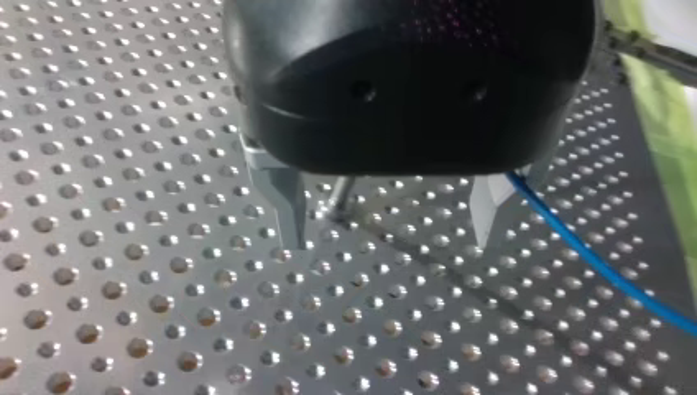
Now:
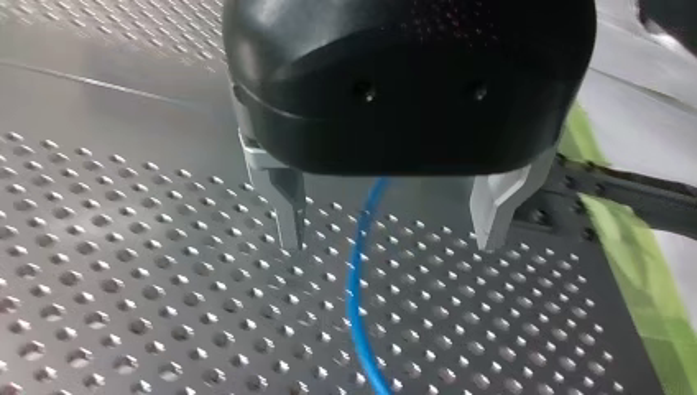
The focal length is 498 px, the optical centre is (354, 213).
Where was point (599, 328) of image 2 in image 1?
[611, 136]
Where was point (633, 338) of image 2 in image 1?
[641, 148]
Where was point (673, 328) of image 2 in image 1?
[679, 151]
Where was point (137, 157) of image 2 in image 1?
out of view
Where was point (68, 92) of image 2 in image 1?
out of view
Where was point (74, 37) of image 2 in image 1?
out of view
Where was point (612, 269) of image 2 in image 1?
[633, 104]
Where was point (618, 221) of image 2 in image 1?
[648, 74]
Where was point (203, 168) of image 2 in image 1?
out of view
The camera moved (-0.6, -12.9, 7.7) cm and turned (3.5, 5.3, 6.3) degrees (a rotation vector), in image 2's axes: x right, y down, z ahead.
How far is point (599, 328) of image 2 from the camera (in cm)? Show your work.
Match in image 1: (611, 136)
Lens distortion: small
Corrected for the turn = (611, 136) rotated by (-3.5, -5.3, -6.3) degrees = (546, 146)
Disparity in y = 146 − 328 = -182 px
Pixels from centre = 146 − 213 = -67 px
Depth = (focal length × move down − pixels from centre × move ahead) / disparity = (498 × (-12.9) − (-67) × 7.7) / (-182) = (-6424.2 − (-515.9)) / (-182) = -5908.3 / (-182) = 32.5 cm
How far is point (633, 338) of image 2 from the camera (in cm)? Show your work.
Match in image 1: (641, 148)
Lens distortion: small
Corrected for the turn = (641, 148) rotated by (-3.5, -5.3, -6.3) degrees = (574, 154)
Disparity in y = 154 − 338 = -184 px
Pixels from centre = 154 − 213 = -59 px
Depth = (focal length × move down − pixels from centre × move ahead) / disparity = (498 × (-12.9) − (-59) × 7.7) / (-184) = (-6424.2 − (-454.3)) / (-184) = -5969.9 / (-184) = 32.4 cm
